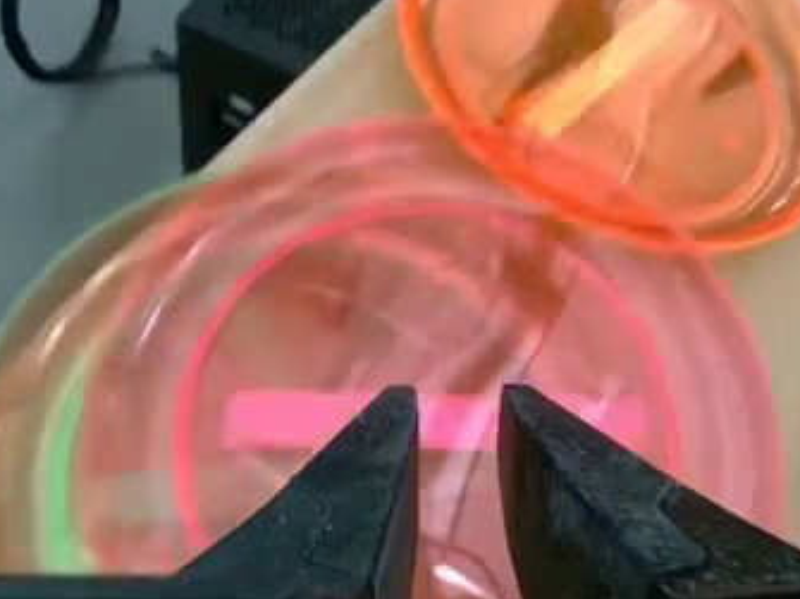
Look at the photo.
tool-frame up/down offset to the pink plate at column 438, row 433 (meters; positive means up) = -0.041
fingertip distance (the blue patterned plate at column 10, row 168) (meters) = Not in frame
